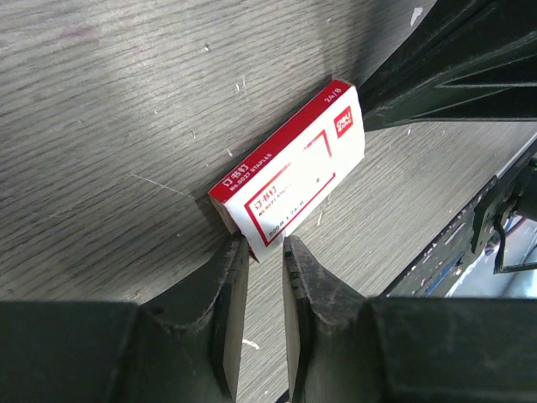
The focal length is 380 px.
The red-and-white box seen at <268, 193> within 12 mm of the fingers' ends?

nope

